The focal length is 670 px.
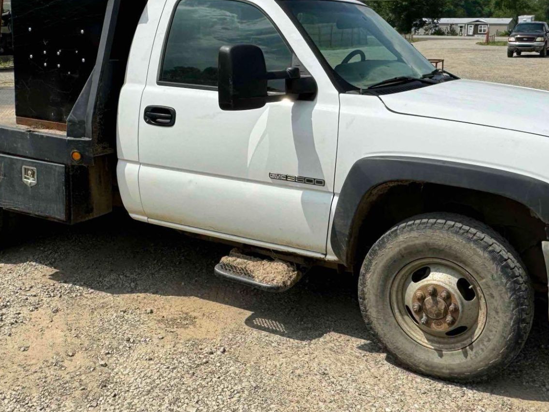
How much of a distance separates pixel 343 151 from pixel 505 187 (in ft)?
2.69

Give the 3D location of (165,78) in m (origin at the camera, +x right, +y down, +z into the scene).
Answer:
(-0.65, -0.77, 3.97)

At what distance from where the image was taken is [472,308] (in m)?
3.31

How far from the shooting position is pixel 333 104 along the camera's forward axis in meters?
3.45

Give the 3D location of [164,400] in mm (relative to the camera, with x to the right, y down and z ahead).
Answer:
(-526, 921, 3263)

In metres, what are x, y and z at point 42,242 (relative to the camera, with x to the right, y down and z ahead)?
(-1.86, 0.29, 5.41)

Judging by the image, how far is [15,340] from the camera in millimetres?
3822

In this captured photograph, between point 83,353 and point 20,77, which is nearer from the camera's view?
point 83,353

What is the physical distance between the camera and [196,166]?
3.90 metres

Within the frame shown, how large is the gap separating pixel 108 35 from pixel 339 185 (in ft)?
5.67

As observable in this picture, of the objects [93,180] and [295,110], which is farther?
[93,180]

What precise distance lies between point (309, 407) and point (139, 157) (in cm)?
182

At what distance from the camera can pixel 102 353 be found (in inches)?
145

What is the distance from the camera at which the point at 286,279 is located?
374 cm

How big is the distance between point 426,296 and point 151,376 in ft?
4.74

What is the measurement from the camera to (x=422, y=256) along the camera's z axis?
3347mm

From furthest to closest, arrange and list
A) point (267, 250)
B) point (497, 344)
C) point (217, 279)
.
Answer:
point (217, 279)
point (267, 250)
point (497, 344)

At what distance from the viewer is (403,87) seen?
368 centimetres

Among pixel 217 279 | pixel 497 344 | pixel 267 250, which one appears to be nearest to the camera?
pixel 497 344

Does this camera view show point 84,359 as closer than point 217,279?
Yes

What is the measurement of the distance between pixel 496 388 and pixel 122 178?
2465mm

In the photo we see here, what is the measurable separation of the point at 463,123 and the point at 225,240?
1.59m

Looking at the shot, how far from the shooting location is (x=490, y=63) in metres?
29.5
